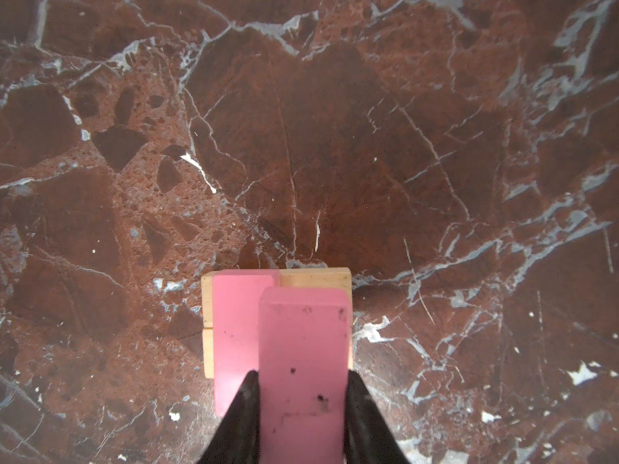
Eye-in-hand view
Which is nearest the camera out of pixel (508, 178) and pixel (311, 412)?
Pixel (311, 412)
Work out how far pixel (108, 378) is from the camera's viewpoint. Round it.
About 15 centimeters
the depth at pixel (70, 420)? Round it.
About 15 centimeters
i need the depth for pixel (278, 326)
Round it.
About 8 centimeters
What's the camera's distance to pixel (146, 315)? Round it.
About 15 centimeters
